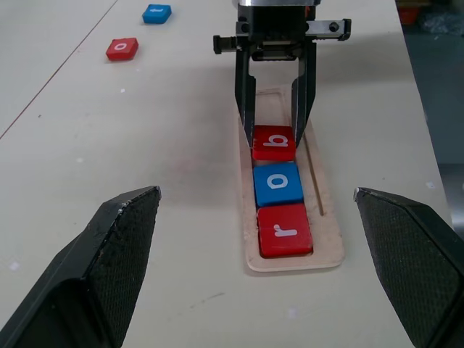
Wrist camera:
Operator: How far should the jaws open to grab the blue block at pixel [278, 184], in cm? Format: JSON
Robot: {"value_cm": 3.0}
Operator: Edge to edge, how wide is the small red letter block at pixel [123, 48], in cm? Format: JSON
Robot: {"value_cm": 3.3}
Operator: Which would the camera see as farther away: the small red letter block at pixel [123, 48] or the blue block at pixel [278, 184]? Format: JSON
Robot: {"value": "small red letter block"}
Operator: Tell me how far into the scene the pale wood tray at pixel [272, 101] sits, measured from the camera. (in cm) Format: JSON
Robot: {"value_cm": 24.5}
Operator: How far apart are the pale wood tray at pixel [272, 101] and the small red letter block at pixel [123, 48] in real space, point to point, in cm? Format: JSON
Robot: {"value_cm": 18.1}
